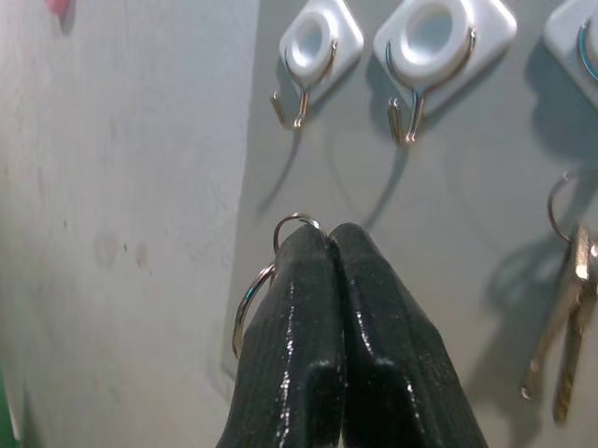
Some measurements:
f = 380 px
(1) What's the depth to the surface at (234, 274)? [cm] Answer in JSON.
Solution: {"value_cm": 24.4}
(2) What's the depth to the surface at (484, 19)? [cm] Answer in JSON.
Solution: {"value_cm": 12.0}
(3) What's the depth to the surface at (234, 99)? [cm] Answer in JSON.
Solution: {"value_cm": 22.9}
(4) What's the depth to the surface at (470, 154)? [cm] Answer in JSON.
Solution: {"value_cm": 13.1}
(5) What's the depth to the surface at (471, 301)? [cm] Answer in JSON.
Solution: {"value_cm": 13.2}
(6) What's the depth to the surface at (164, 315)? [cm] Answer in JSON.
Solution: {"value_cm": 32.4}
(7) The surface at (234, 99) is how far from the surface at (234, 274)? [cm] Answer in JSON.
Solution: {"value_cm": 10.9}
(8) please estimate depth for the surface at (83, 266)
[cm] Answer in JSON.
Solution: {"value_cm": 48.7}
